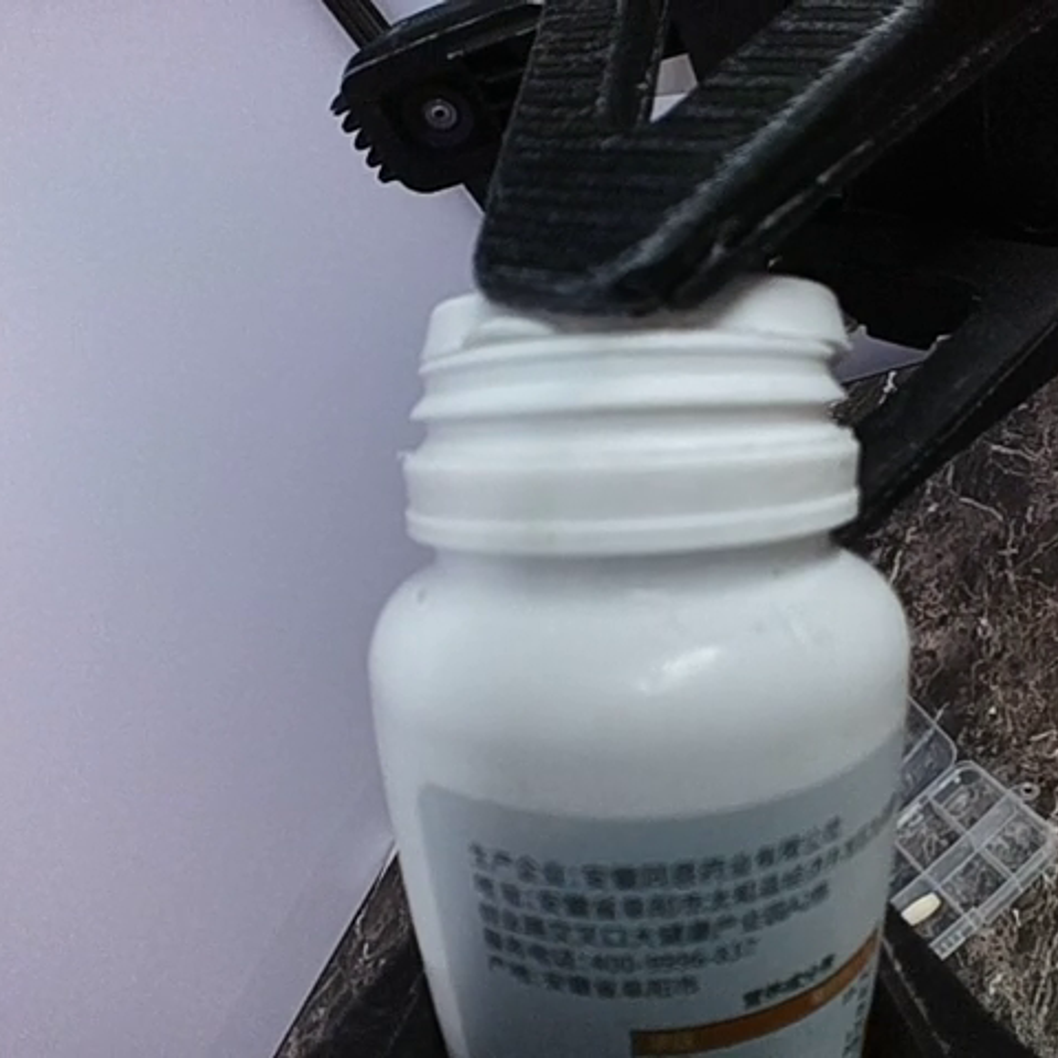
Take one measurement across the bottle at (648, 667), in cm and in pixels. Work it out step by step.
True size ≈ 4.3 cm
Opposite edges: (371, 667), (907, 667)
Size in pixels = 907 - 371 = 536 px
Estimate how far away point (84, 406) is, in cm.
43.5
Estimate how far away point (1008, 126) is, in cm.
9.2
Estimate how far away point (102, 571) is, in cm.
43.4
